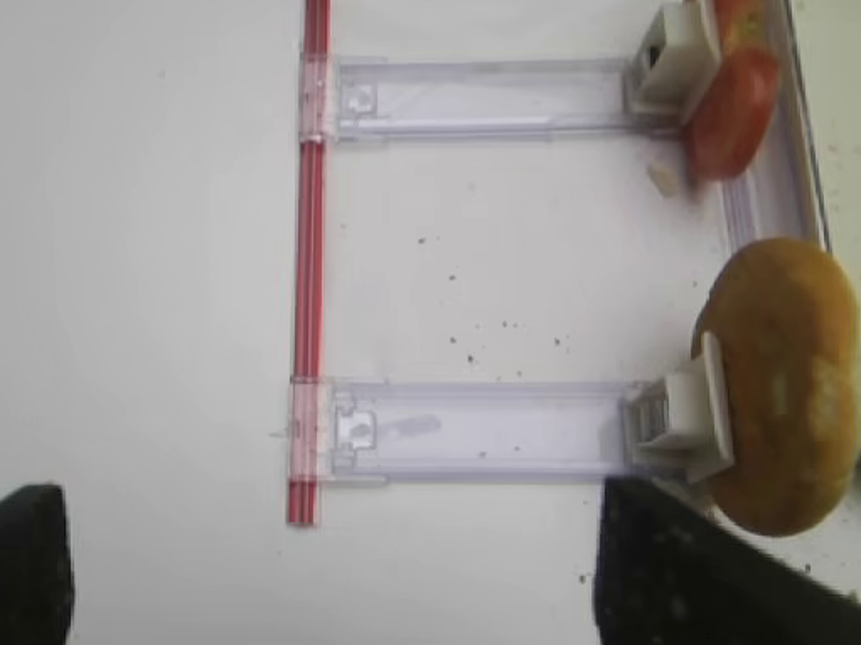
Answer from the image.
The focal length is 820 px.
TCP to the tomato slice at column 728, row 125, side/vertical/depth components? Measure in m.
0.138 metres to the right, 0.037 metres up, 0.190 metres forward

